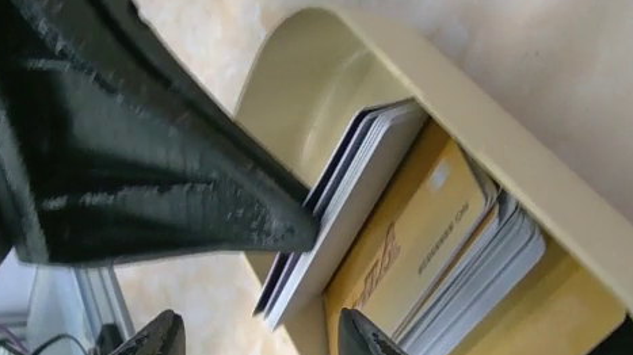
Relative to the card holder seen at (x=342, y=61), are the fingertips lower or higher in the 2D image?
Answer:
Lower
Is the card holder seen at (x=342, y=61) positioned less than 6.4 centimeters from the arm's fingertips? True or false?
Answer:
False
